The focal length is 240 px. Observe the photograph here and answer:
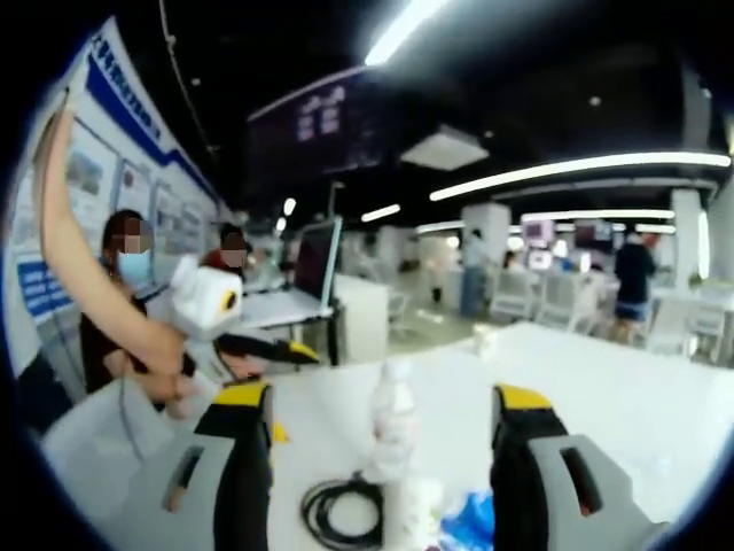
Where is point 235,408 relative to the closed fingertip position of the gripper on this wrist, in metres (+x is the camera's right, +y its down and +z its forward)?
(-0.069, -0.004, -0.052)

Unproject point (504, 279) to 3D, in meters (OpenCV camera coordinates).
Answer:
(1.465, -0.009, 2.593)

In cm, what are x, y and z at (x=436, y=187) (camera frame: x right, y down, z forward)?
(122.8, -197.0, 483.9)

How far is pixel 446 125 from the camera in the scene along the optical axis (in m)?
2.499

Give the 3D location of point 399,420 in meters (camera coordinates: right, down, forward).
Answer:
(0.025, 0.165, 0.254)

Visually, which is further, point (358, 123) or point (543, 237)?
point (543, 237)

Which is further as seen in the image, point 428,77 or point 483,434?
point 428,77

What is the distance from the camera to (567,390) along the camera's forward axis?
0.397 m

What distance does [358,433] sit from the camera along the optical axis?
0.359 m

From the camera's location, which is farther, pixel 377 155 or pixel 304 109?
pixel 304 109

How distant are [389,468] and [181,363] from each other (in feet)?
0.990

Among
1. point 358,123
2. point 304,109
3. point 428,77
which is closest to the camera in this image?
point 358,123

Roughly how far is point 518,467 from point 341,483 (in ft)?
0.971

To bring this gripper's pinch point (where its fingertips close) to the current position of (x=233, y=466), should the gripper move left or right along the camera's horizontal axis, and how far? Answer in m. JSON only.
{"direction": "left", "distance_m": 0.055}

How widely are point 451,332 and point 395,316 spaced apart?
93.4 centimetres

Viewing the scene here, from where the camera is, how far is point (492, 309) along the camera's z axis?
2.727 metres

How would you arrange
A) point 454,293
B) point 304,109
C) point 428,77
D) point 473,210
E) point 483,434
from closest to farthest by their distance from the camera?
point 483,434, point 304,109, point 428,77, point 454,293, point 473,210

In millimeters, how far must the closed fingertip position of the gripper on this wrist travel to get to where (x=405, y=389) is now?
156

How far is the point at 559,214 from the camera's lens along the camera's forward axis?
407.4 centimetres

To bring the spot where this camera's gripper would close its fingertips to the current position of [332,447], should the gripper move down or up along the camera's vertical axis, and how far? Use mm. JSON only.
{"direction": "down", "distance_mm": 210}

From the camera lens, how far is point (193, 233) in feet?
9.561

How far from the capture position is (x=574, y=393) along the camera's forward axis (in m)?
0.378

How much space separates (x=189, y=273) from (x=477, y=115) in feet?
10.085

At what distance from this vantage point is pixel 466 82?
1681 mm

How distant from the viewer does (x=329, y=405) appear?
44.0 centimetres

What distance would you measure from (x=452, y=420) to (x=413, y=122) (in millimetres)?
3059

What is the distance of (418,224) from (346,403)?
4.954 meters
